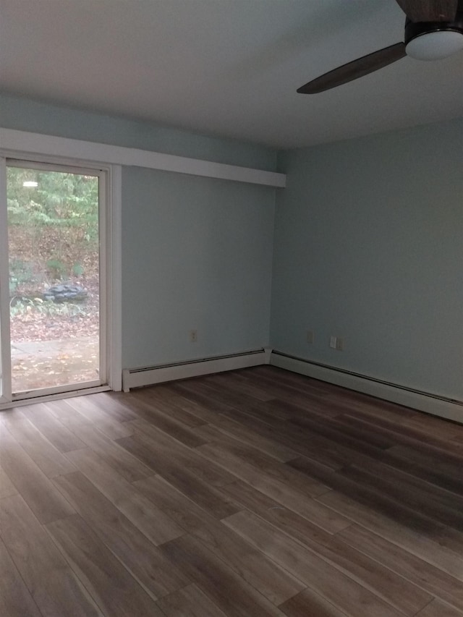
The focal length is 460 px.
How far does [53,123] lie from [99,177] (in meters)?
0.54

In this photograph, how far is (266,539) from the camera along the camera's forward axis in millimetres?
2105

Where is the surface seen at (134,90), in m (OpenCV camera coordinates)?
(-0.63, -1.42, 3.03)

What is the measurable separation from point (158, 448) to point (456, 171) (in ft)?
9.75

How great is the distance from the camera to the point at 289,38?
2.21 m

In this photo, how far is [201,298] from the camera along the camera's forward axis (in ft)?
15.0

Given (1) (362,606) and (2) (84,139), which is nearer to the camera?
(1) (362,606)

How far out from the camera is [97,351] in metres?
4.07

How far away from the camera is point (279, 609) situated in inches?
66.9

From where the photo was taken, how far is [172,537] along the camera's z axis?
209 cm

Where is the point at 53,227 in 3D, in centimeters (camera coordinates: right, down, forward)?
(-142, -65, 371)

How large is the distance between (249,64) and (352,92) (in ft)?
2.57

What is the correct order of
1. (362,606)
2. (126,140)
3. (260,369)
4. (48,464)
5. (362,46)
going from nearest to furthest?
1. (362,606)
2. (362,46)
3. (48,464)
4. (126,140)
5. (260,369)

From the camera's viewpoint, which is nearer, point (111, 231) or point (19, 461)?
point (19, 461)

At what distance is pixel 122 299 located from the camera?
159 inches

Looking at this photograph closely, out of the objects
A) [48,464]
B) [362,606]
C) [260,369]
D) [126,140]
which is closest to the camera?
[362,606]

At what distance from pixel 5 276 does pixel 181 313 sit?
1584 millimetres

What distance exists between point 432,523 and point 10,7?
305 cm

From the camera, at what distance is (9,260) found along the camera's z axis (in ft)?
11.5

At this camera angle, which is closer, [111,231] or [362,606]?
[362,606]

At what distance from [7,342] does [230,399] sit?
1.82 m

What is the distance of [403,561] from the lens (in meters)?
1.99

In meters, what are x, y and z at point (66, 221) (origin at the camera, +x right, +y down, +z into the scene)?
(-1.34, -0.71, 3.77)
